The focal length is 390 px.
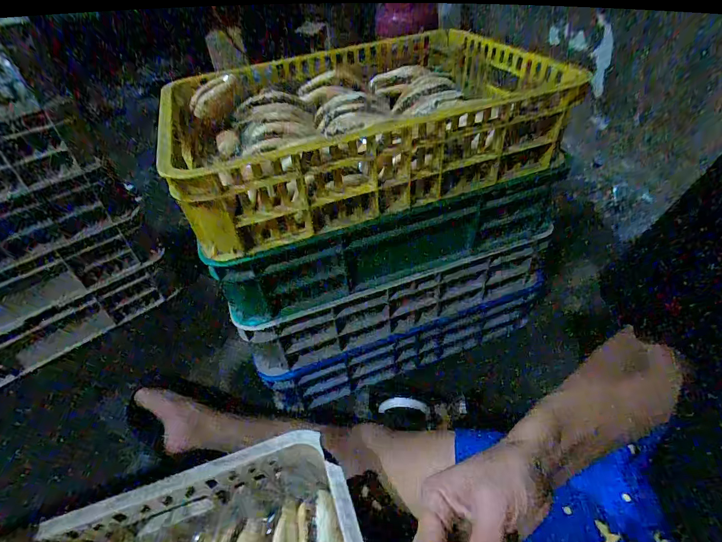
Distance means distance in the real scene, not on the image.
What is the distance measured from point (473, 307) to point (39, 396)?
112.8 cm

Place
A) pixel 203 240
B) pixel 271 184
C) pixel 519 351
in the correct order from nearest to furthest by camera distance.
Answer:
1. pixel 271 184
2. pixel 203 240
3. pixel 519 351

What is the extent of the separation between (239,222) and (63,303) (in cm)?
76.9

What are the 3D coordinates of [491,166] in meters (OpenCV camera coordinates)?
(0.200, -0.161, 0.593)

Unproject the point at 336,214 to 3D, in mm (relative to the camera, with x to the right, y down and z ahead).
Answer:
(-35, -81, 551)

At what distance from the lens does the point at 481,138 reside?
55.1 cm

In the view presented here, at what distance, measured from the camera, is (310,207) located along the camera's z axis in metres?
0.527

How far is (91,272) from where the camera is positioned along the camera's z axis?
986 mm

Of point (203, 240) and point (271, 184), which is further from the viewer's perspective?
point (203, 240)

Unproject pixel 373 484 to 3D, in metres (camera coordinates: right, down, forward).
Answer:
(0.017, 0.285, 0.515)

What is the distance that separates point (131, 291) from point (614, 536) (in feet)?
3.740

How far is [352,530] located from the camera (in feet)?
1.267

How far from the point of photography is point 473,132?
53.9cm

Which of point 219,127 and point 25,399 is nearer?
point 219,127

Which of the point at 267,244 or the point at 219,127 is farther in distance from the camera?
the point at 219,127

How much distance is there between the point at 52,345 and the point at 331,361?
80.8cm

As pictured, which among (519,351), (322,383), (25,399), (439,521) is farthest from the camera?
(25,399)

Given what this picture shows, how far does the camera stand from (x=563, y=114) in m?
0.572

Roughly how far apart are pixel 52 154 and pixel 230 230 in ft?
1.982

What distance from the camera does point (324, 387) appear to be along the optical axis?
2.552 feet

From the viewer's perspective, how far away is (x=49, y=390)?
103.1 cm

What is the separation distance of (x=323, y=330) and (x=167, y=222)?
0.593 m

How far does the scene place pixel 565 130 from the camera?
1.957 feet
